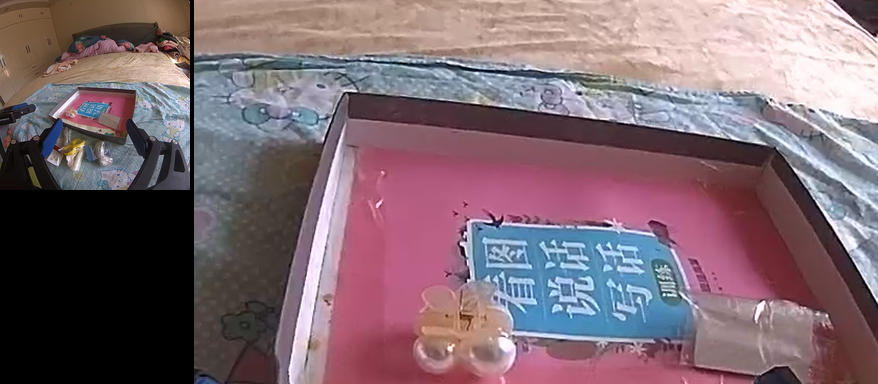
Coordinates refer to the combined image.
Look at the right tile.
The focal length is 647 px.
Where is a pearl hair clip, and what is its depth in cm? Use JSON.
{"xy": [464, 341], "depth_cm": 26.7}
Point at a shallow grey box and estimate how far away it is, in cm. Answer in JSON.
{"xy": [317, 206], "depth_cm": 31.1}
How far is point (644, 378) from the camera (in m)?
0.291
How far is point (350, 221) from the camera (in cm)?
34.3
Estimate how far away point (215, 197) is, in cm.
33.2
